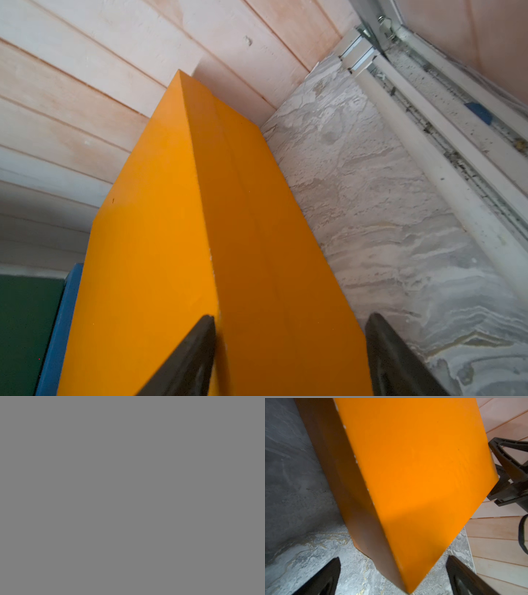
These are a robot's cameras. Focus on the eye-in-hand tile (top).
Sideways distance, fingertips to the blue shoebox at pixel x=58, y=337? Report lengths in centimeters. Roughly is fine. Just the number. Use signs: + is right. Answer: -30
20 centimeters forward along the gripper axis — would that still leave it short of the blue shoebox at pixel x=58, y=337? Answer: No.
